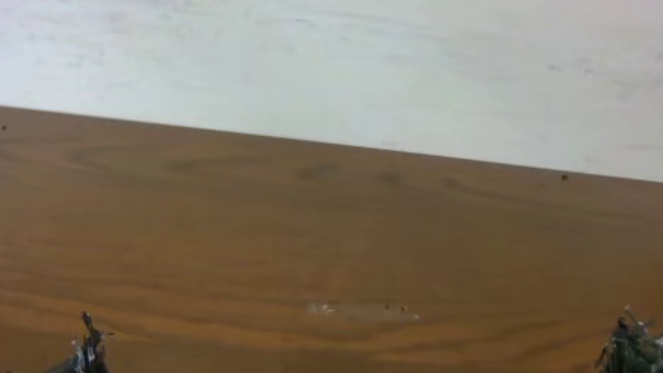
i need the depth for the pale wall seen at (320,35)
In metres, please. Approximately 0.557 metres.
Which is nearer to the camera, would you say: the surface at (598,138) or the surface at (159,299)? The surface at (159,299).
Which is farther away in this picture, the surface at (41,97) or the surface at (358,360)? The surface at (41,97).
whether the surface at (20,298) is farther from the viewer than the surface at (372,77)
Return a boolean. False
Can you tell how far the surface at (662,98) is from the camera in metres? Approximately 0.591 metres.
